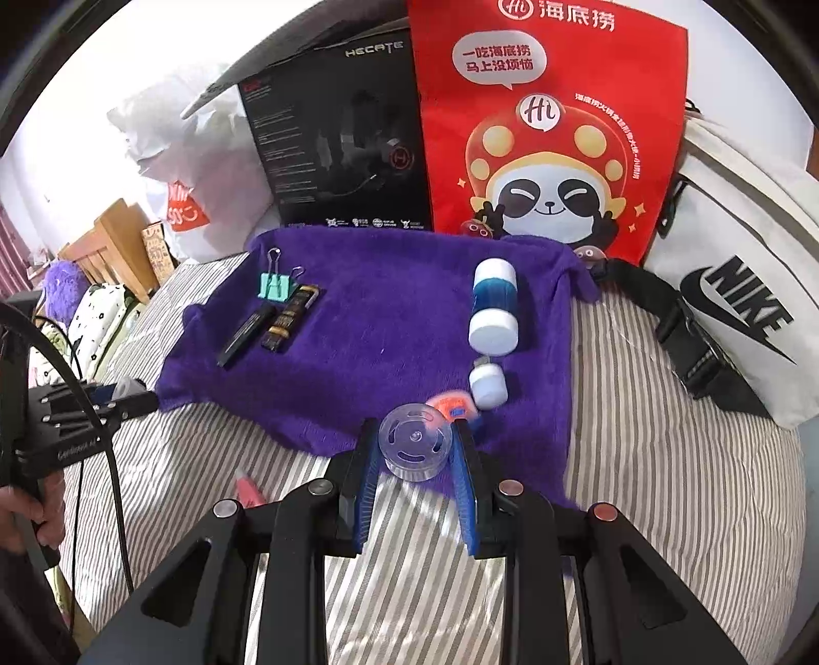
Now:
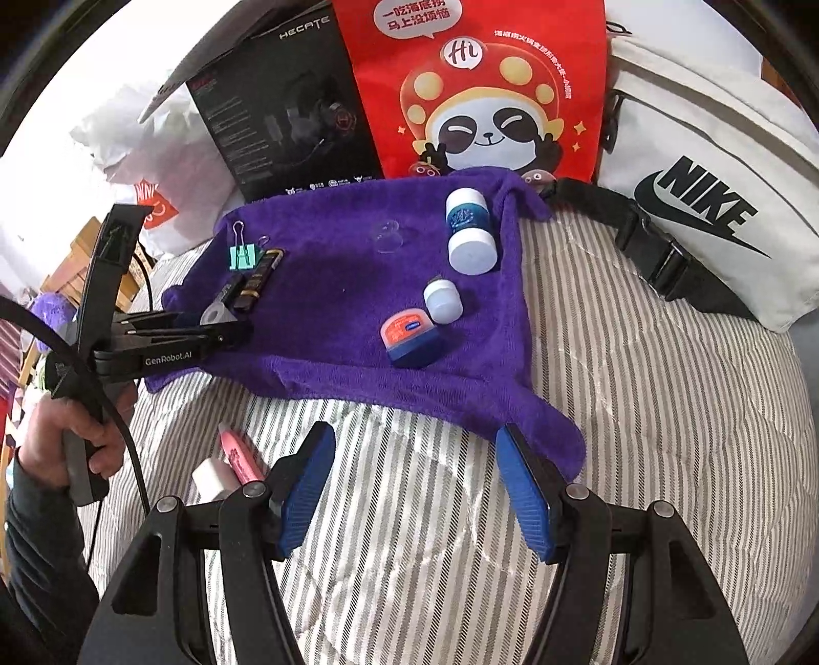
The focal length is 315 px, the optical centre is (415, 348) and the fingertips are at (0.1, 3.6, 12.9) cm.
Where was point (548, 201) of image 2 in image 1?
[598, 282]
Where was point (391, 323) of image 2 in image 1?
[435, 403]
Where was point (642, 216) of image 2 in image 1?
[686, 313]
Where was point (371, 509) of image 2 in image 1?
[392, 582]
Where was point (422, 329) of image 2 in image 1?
[466, 415]
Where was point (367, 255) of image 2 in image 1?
[409, 312]
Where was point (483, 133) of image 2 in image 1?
[545, 201]
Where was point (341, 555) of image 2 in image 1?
[356, 620]
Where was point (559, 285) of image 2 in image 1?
[598, 374]
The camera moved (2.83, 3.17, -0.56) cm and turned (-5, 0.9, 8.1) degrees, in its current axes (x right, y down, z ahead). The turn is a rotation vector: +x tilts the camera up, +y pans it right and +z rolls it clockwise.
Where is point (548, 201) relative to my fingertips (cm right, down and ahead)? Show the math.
Match in image 1: (598, 282)
Lens distortion: too large to triangulate
Depth by eye ~ 25.5 cm
Right of the camera ~ 12.5 cm
Down from the camera ~ -13.8 cm
From the fingertips = (right, down, depth) - fingertips = (12.5, -13.8, 25.5) - (0.1, 3.6, 12.9) = (12.4, -17.4, 12.6) cm
Between the fingers? no
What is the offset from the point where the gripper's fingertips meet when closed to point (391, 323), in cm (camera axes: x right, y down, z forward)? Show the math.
Match in image 1: (435, 403)
Lens distortion: small
Without the rotation = (435, 403) rotated by (5, -0.9, -8.1) degrees = (435, 372)
Disparity in y = 372 - 323 = 49 px
Pixels from centre = 372 - 348 = 24 px
Depth = (focal length * move down - pixels from centre * move ahead) / disparity = (315 * 3.17 - 24 * (-0.56)) / 49 = (998.55 - (-13.44)) / 49 = 1011.99 / 49 = 20.7 cm
Right of the camera = (x - centre x) * depth / focal length = (391 - 415) * 20.7 / 315 = -1.6 cm
Down from the camera = (y - centre y) * depth / focal length = (323 - 348) * 20.7 / 315 = -1.6 cm
From the fingertips = (right, down, depth) - fingertips = (-1.6, -1.6, 20.7) - (0.1, 3.6, 12.9) = (-1.7, -5.2, 7.8) cm
Between the fingers? no
